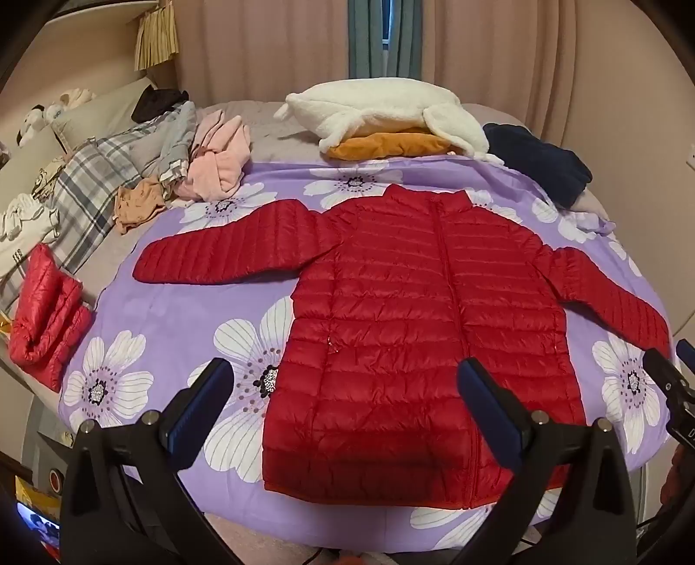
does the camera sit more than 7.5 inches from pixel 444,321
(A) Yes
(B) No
A
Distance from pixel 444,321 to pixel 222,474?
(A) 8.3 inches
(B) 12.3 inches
B
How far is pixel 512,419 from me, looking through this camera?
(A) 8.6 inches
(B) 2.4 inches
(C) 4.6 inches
B
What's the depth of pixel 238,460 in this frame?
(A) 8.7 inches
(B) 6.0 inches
A
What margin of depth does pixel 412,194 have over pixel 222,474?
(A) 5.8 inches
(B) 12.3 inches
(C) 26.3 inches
B
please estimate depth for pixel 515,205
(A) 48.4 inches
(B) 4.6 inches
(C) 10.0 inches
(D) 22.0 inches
D
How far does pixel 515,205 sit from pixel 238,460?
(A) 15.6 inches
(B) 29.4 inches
B
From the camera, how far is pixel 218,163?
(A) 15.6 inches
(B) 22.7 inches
B
